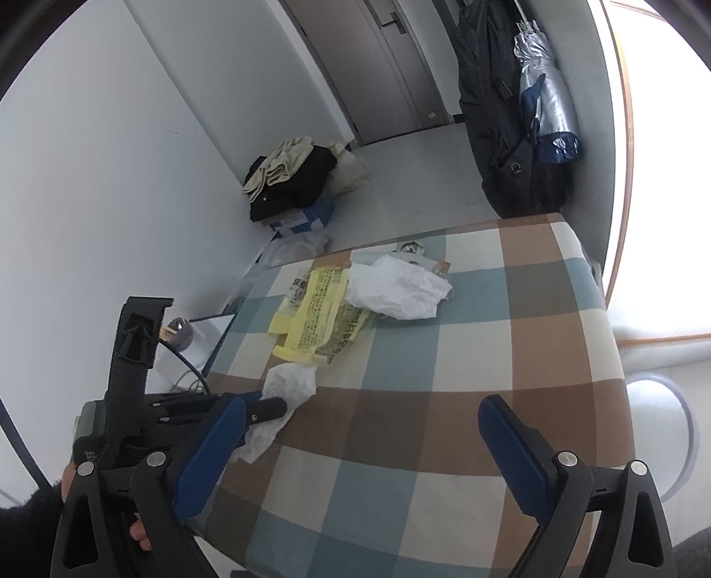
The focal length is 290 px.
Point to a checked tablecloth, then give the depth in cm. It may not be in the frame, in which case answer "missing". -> (451, 364), 22 cm
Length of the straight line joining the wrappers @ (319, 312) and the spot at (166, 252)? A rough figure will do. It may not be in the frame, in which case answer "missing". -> about 102 cm
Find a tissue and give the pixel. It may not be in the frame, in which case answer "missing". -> (399, 288)
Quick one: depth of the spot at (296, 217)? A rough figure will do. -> about 146 cm
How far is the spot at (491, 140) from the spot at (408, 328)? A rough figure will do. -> about 37 cm
